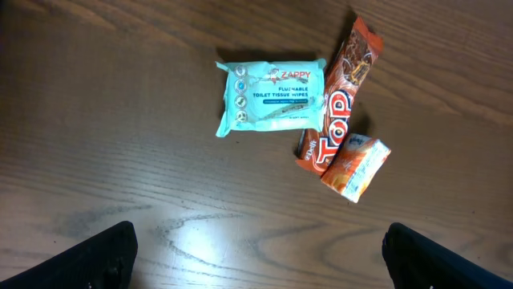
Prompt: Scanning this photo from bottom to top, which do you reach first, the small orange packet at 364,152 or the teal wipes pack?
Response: the small orange packet

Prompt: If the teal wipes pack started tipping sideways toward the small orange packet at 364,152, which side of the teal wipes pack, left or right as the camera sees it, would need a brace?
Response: right

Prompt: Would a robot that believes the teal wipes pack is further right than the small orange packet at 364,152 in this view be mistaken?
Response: yes

